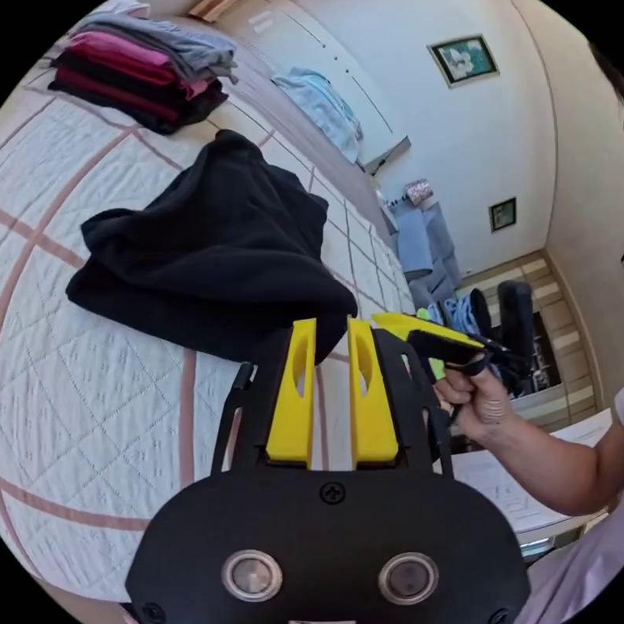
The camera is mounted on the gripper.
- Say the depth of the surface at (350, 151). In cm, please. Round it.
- 118 cm
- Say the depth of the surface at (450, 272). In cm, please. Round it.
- 258 cm
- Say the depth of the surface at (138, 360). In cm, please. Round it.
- 13 cm
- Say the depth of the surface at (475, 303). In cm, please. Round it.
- 57 cm
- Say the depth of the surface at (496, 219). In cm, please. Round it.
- 202 cm
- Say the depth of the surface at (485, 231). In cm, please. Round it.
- 223 cm
